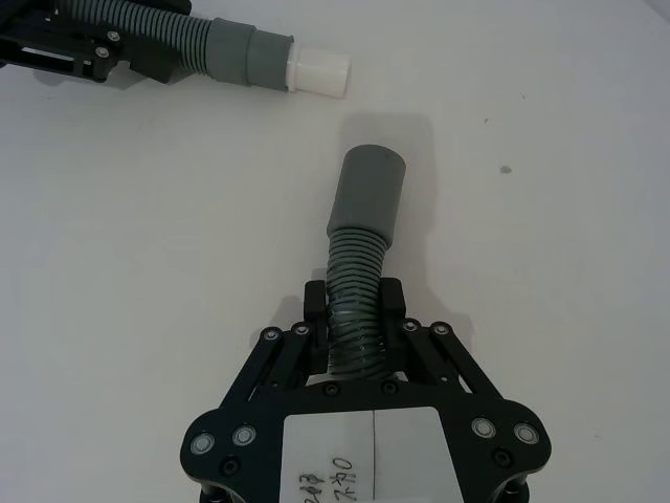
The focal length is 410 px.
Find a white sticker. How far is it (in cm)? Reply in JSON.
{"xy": [373, 456], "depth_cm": 9.4}
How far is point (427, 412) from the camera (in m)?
0.104
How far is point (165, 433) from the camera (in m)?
0.140
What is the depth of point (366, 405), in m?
0.107
